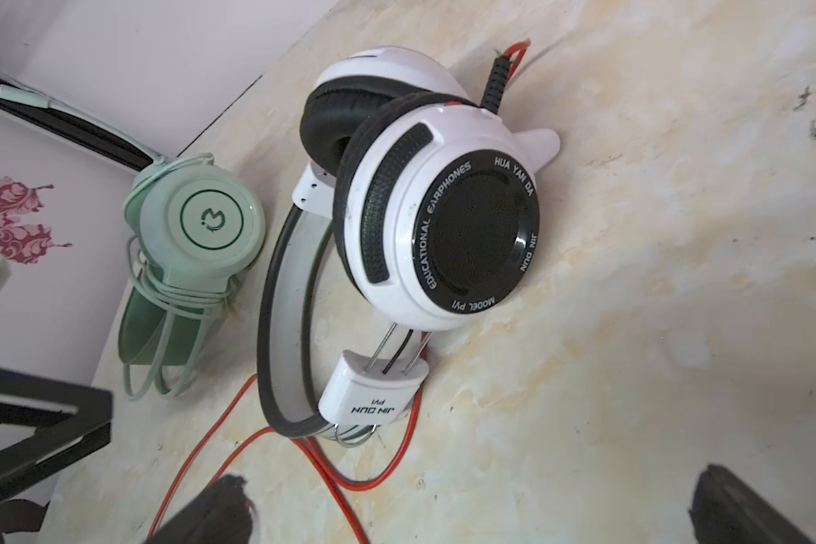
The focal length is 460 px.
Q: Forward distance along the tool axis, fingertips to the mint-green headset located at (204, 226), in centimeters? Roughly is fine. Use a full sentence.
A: Along the tool axis, the mint-green headset located at (204, 226) sits beyond the tool tip by 30 cm.
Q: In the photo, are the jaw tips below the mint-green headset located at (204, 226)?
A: Yes.
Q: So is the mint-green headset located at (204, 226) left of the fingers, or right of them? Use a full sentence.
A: In the photo, the mint-green headset located at (204, 226) is found to the left of the gripper.
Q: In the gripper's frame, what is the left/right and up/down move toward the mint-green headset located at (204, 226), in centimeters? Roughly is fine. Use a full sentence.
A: The sideways and vertical offset from the gripper's axis to the mint-green headset located at (204, 226) is 23 cm left and 9 cm down.
